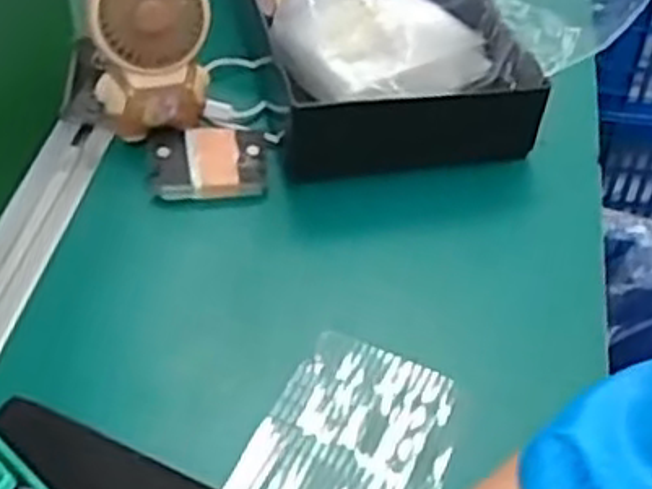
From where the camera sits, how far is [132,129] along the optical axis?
595mm

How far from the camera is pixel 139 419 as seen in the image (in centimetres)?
63.9

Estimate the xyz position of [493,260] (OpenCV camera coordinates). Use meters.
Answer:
(0.108, 0.010, 0.650)

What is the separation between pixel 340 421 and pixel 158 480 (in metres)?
0.089

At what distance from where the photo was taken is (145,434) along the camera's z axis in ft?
2.109

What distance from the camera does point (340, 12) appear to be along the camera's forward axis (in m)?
0.592

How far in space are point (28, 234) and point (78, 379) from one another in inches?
4.09

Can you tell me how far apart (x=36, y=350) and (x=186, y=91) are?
177 millimetres

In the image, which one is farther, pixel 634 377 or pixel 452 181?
pixel 452 181

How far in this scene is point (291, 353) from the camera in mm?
640

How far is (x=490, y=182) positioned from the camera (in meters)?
0.618

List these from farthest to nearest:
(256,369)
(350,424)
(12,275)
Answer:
(256,369)
(12,275)
(350,424)

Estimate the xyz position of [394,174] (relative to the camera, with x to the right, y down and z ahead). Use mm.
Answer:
(41, -42, 603)

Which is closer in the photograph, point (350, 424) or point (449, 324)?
point (350, 424)

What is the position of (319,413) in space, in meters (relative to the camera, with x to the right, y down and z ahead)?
(-0.003, 0.081, 0.492)

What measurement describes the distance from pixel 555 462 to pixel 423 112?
27.3 cm

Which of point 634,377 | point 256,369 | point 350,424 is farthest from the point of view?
point 256,369

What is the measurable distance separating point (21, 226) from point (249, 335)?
150mm

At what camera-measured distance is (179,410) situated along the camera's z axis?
25.23 inches

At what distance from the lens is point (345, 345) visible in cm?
51.4

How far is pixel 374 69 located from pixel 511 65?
90 mm

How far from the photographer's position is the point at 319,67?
0.604 meters

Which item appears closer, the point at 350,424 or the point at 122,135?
the point at 350,424
